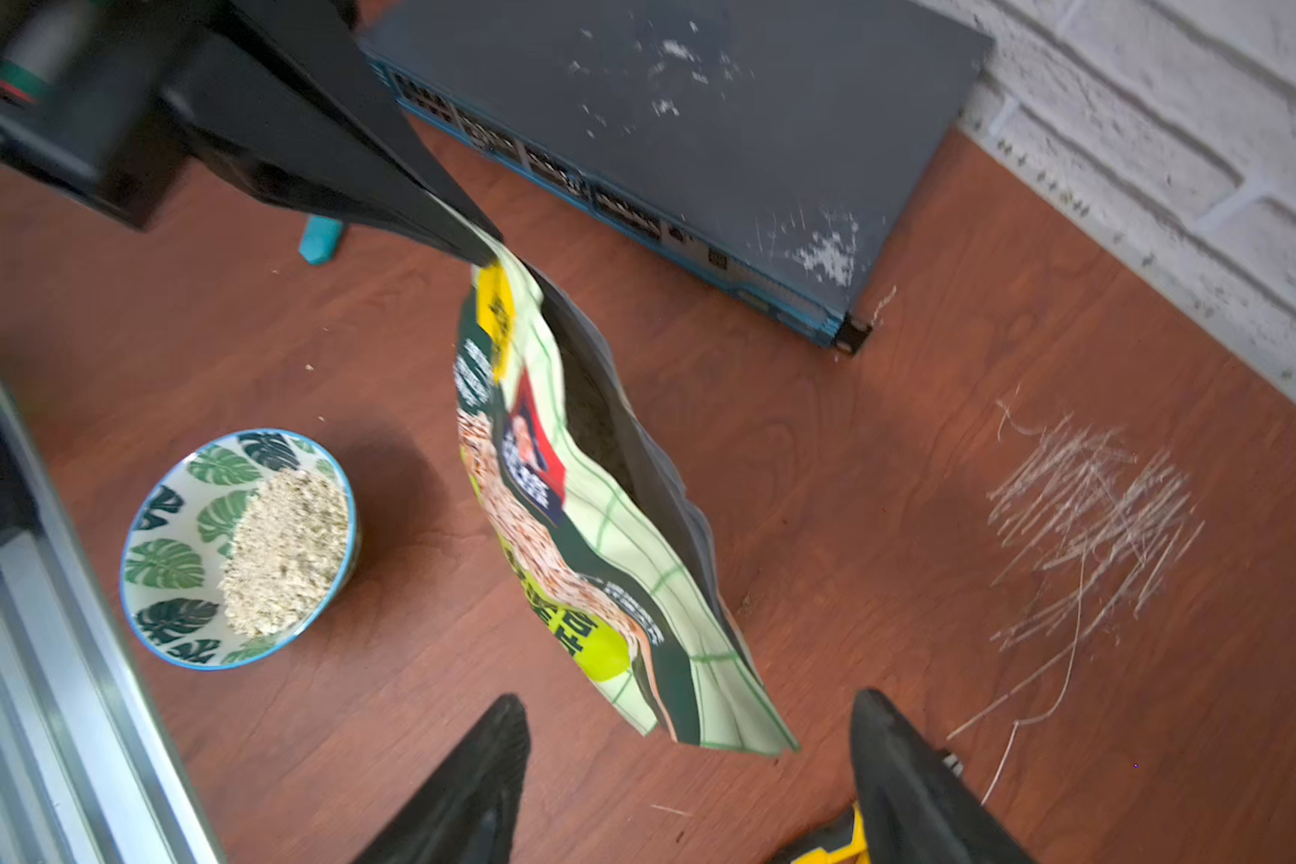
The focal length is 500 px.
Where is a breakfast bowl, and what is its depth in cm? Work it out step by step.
Position in the image: (167, 562)
Edge pixels: (163, 476), (311, 623)
Span in pixels = √((311 - 163)² + (623 - 476)²) = 209 px
True span ≈ 11.8 cm
Depth = focal length × true span / span in pixels = 500 × 11.8 / 209 = 28.2 cm
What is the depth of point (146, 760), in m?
0.295
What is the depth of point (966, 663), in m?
0.318
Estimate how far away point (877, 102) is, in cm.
39.8
